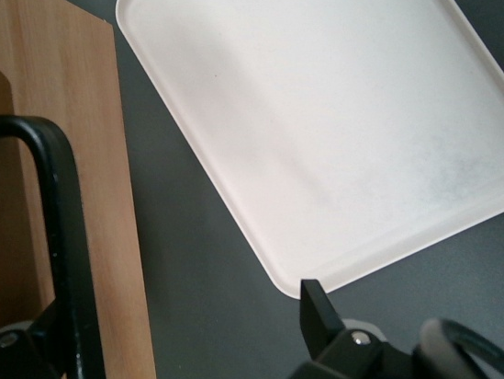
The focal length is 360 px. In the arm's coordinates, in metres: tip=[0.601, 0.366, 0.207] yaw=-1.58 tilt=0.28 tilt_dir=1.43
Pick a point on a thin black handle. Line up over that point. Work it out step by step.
Thin black handle: at (50, 147)
Spot straight below the gripper: (264, 194)
Gap right in the image ≈ -0.032 m
Gap up in the image ≈ 0.063 m
Image right, in the arm's axes = (cos(yaw), sin(yaw)) = (cos(-1.58), sin(-1.58)) = (-0.009, -1.000)
Image up, in the arm's axes = (-sin(yaw), cos(yaw)) = (1.000, -0.009)
Move = gap right * image right + gap up * image up = -0.032 * (-0.009, -1.000) + 0.063 * (1.000, -0.009) = (0.063, 0.031) m
Target = tip + move = (0.601, 0.366) + (0.063, 0.031) = (0.664, 0.397) m
Distance to move = sqrt(0.063^2 + 0.031^2) = 0.070 m
Lined up already (within 0.02 m)? 0.070 >= 0.02, so no
